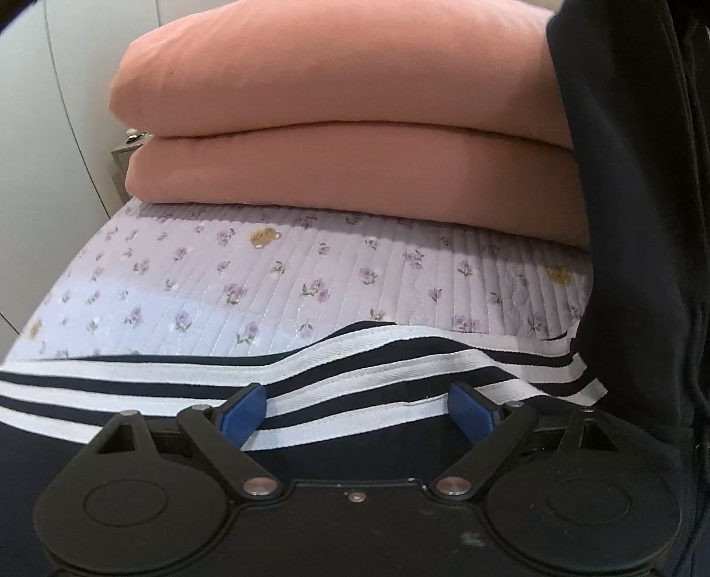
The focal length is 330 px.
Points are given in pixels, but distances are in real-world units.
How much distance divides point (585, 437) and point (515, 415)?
0.077 ft

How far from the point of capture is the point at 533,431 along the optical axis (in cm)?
7.9

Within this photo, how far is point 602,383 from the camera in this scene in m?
0.139

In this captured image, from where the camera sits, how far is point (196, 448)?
0.226 ft

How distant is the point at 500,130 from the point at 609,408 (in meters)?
0.181

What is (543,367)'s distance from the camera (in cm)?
15.6

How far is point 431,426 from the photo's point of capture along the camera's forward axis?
5.02 inches

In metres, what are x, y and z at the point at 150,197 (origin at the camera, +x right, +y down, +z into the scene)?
(-0.202, -0.111, 0.259)

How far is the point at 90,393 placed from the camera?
153 mm

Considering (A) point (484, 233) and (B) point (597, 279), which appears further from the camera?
(A) point (484, 233)

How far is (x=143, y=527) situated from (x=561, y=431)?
0.337 ft

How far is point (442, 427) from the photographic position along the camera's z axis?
0.413ft

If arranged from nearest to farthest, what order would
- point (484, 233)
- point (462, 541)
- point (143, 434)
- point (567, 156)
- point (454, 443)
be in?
1. point (462, 541)
2. point (143, 434)
3. point (454, 443)
4. point (567, 156)
5. point (484, 233)

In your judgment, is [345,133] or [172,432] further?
[345,133]

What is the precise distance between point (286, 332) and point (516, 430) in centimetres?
14.1

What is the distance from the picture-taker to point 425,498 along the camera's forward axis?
5.3cm

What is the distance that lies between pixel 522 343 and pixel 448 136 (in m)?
0.144

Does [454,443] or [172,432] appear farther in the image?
[454,443]

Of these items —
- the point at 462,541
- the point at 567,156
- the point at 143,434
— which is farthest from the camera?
the point at 567,156

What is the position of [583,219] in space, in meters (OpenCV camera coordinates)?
(0.158, -0.066, 0.189)

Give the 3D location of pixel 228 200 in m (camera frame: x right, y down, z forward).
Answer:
(-0.112, -0.095, 0.256)

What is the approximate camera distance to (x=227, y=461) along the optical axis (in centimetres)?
6.3

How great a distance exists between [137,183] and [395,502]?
0.329 meters
